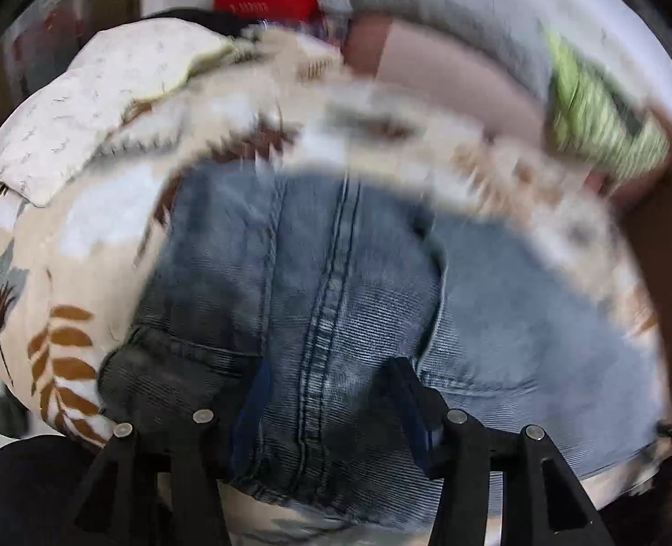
Can you tell how far the jeans at (x=329, y=271) is from the camera? Use inches. Leave out the unit.
Answer: 5.0
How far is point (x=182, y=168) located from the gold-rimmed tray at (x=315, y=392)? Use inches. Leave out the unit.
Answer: no gold-rimmed tray in view
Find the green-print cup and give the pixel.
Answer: green-print cup not found
